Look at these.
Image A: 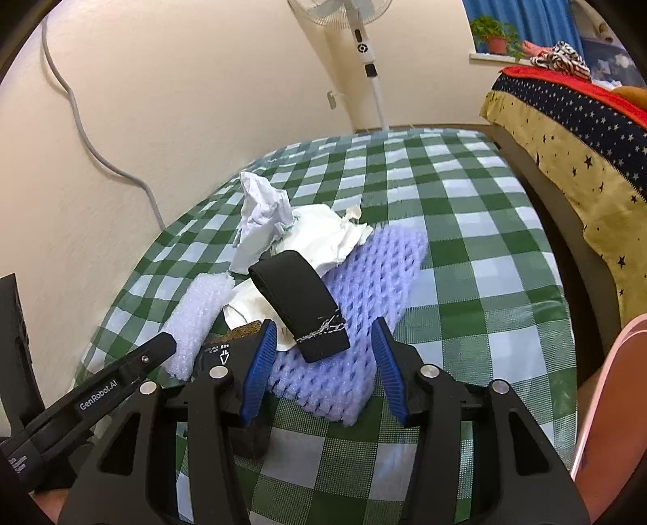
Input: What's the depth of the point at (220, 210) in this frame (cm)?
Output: 33.4 centimetres
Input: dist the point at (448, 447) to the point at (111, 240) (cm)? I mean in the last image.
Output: 39.1 centimetres
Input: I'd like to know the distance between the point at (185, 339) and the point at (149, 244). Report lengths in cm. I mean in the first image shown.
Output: 24.2 centimetres
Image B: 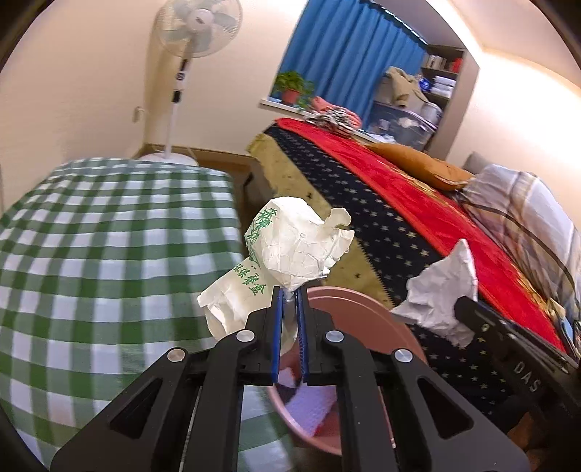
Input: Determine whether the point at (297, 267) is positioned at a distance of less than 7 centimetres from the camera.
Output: No
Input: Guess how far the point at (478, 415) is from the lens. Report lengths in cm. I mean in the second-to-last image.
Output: 6.0 centimetres
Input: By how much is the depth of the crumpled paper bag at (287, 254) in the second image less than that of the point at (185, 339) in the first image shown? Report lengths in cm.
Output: 2.1 centimetres
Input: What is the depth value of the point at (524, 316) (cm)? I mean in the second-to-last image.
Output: 10.8 centimetres
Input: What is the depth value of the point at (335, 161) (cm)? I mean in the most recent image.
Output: 52.8 centimetres
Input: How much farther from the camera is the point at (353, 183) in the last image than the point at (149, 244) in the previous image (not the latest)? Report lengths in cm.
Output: 14.4 centimetres
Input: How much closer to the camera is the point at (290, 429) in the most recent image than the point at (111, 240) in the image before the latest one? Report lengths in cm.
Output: 10.2 centimetres
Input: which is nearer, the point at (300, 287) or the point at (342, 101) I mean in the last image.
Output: The point at (300, 287)
